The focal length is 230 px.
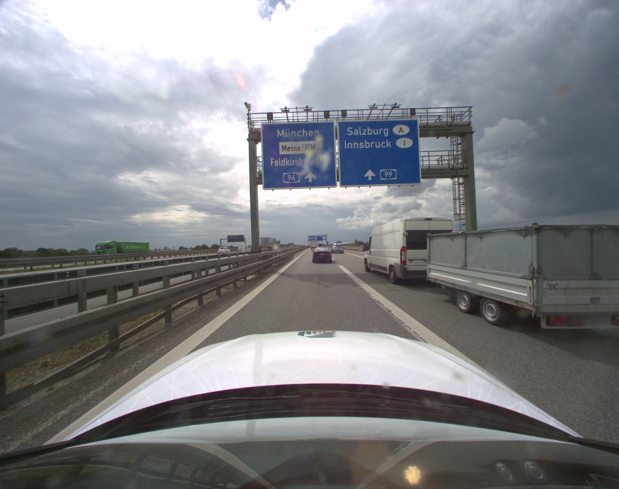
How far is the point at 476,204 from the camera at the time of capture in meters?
15.3

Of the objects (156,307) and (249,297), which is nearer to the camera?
(156,307)

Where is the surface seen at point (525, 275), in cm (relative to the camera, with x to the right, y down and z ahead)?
(324, 50, 354)

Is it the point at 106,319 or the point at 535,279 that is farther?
the point at 535,279

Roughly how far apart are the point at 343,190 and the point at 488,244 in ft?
37.8

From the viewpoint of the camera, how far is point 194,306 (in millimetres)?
6173

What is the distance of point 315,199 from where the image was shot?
14912 millimetres

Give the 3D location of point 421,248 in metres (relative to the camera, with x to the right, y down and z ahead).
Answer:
(3.00, 0.14, 6.46)

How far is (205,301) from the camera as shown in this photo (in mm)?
6602

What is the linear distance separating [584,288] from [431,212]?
3953 mm

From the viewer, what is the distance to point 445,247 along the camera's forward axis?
5.65 metres

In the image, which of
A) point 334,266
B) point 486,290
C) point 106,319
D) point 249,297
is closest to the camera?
point 106,319

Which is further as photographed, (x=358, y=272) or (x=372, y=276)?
(x=358, y=272)

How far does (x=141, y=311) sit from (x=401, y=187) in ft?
48.4

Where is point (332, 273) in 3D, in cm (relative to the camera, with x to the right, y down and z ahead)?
(97, 158, 1208)

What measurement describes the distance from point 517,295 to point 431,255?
373 cm

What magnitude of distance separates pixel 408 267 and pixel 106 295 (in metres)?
7.29

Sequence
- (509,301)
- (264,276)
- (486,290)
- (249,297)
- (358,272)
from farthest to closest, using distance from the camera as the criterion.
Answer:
1. (358,272)
2. (264,276)
3. (249,297)
4. (486,290)
5. (509,301)

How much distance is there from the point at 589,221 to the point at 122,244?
230 feet

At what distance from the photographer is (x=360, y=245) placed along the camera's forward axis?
164 ft

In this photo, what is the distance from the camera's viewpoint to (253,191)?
15.2 meters

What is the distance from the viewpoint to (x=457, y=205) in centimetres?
1712

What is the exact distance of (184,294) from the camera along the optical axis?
4.87 metres
